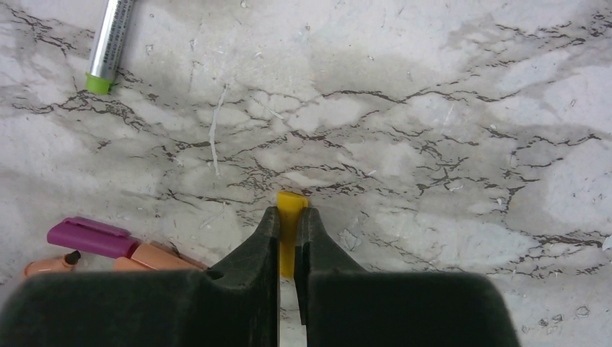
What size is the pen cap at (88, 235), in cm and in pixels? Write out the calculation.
True size ≈ 4.2 cm
Edges: (52, 227), (135, 246)
Size in pixels = √((135 − 52)² + (246 − 227)²) = 85 px
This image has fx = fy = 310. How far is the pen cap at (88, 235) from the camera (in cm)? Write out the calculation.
Distance from the camera = focal length × true size / size in pixels = 310 × 4.2 / 85 = 15.3 cm
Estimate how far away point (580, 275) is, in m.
0.150
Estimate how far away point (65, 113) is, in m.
0.152
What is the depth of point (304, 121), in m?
0.145
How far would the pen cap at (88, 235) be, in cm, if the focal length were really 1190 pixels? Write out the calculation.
Distance from the camera = focal length × true size / size in pixels = 1190 × 4.2 / 85 = 58.8 cm
